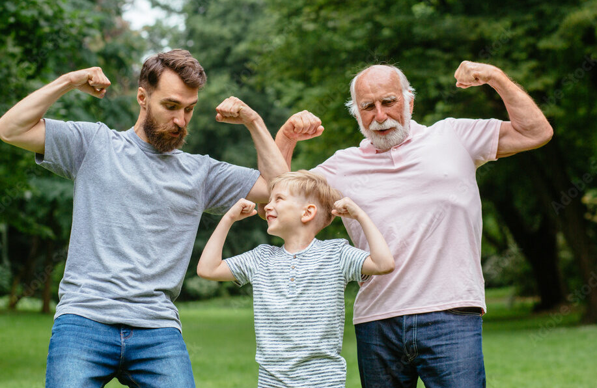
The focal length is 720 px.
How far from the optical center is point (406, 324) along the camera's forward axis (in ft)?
10.5

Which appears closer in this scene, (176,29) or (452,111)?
(452,111)

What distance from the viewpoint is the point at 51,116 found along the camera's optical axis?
9802mm

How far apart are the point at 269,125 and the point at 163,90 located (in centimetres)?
2448

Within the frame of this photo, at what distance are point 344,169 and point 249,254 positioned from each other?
2.09ft

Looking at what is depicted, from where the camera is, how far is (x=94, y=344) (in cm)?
286

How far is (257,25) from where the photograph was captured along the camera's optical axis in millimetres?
26411

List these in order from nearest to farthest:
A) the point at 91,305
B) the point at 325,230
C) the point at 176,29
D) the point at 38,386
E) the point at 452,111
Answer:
the point at 91,305 → the point at 38,386 → the point at 452,111 → the point at 325,230 → the point at 176,29

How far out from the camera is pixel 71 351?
9.28ft

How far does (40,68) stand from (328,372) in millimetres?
7210

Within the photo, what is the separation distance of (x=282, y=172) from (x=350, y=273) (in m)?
0.64

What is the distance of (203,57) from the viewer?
28560mm

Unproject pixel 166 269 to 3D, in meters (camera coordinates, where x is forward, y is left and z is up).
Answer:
(3.05, 0.56, -0.32)

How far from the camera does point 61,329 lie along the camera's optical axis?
2.87m

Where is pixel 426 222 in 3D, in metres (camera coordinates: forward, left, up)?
(3.22, -0.58, -0.13)

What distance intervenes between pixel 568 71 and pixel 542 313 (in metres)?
9.64

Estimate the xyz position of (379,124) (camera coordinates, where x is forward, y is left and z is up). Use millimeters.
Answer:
(3396, -385, 331)

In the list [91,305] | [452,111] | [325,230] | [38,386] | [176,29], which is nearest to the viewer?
[91,305]

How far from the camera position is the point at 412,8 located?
1550 cm

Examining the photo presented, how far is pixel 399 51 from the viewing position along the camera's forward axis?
1480 centimetres

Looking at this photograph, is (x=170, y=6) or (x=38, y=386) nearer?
(x=38, y=386)

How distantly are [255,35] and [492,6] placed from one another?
33.8ft

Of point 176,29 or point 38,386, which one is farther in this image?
point 176,29
